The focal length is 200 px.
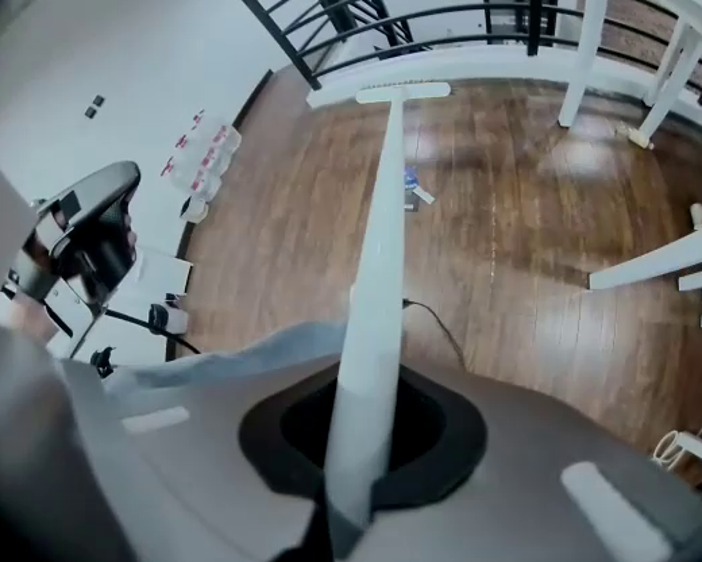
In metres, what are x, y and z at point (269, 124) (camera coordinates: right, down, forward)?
(-0.798, -1.404, 1.507)

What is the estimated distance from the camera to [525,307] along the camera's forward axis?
1.790 feet

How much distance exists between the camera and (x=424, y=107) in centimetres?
80.8

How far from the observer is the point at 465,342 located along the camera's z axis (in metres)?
0.631

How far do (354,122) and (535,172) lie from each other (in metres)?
1.024

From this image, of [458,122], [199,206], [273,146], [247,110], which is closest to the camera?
[458,122]

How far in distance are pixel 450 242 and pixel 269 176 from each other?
1.286 metres

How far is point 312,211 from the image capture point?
1035 mm

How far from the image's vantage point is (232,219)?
1.426 metres

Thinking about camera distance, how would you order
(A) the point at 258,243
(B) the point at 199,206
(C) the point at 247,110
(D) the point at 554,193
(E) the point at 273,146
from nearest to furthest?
(D) the point at 554,193 < (A) the point at 258,243 < (E) the point at 273,146 < (B) the point at 199,206 < (C) the point at 247,110

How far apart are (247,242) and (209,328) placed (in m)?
0.696

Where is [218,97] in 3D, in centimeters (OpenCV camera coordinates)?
(-158.5, -197.0, 154.7)

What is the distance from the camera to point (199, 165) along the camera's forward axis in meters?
1.499

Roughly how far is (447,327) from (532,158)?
778 millimetres

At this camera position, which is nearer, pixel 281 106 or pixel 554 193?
pixel 554 193

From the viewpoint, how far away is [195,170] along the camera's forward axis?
4.881 ft

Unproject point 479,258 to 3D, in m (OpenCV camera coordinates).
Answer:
(0.457, -0.069, 0.637)

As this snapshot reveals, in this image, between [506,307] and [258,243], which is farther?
[258,243]

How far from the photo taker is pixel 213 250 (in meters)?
1.485

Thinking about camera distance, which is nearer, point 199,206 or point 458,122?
point 458,122

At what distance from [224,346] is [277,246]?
29.71 inches

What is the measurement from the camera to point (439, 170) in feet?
2.430

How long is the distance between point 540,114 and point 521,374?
1.142m
